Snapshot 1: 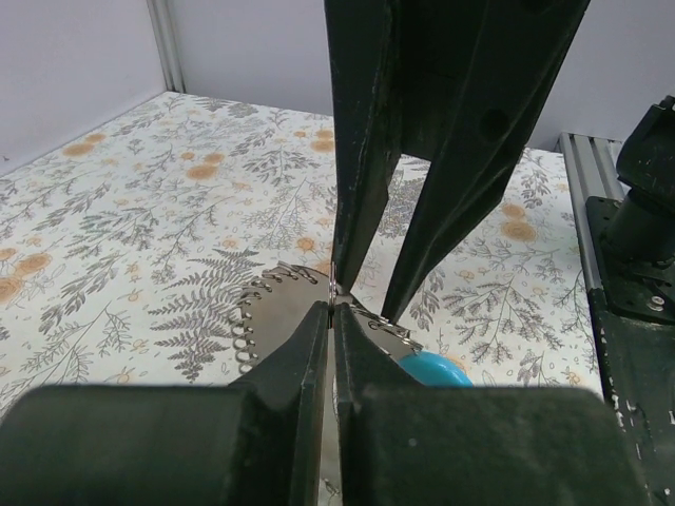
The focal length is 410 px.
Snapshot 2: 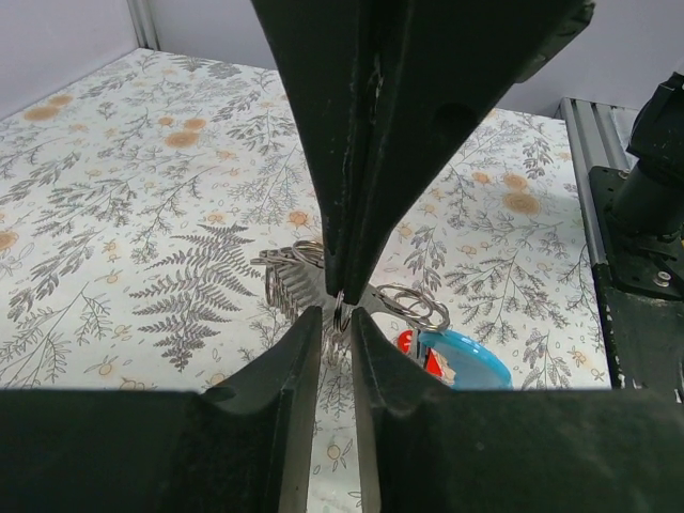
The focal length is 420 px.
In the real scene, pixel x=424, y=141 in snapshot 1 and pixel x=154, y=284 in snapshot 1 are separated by 309 mm, point to point.
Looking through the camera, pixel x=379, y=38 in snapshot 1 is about 117 mm away.
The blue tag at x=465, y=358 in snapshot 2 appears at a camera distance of 159 mm.
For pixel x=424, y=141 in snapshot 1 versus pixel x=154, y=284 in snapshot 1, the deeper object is pixel x=154, y=284 in snapshot 1.
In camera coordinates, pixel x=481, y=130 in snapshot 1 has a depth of 119 mm.
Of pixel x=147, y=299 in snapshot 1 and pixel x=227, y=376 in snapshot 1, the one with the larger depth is pixel x=147, y=299 in snapshot 1.
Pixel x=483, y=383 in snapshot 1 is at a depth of 314 mm.
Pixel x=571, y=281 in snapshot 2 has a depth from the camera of 371 mm.
